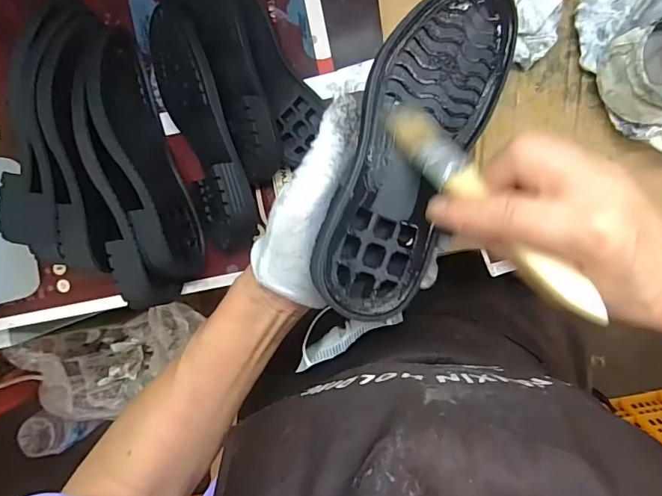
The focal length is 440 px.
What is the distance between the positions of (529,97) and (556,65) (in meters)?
0.04

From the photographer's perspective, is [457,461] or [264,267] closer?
[457,461]

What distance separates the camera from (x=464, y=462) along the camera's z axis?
178 mm

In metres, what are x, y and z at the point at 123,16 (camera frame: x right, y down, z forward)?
(-0.194, -0.221, 0.431)

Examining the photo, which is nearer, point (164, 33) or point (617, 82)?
point (617, 82)

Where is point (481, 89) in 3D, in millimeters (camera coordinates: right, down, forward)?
(95, -100, 260)

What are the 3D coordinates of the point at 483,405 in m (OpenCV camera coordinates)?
(0.071, 0.073, 0.204)

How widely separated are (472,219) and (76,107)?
31.5 cm

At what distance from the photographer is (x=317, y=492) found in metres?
0.19

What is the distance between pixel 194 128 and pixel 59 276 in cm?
19.9

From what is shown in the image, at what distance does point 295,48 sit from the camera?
0.39 metres

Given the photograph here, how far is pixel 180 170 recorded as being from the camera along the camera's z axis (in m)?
0.42

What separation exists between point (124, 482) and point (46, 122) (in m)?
0.27

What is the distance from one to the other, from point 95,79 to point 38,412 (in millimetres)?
1122

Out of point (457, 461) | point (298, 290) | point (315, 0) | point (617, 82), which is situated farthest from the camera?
point (315, 0)

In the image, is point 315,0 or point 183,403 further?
point 315,0

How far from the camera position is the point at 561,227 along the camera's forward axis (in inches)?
7.14

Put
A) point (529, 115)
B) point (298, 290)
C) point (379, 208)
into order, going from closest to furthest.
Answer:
point (379, 208) → point (298, 290) → point (529, 115)

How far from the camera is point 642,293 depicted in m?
0.19

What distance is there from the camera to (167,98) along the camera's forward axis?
41.5 centimetres

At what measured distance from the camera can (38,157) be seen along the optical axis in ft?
1.24

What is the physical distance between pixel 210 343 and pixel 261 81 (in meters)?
0.22

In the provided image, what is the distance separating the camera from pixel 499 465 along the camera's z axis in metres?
0.18
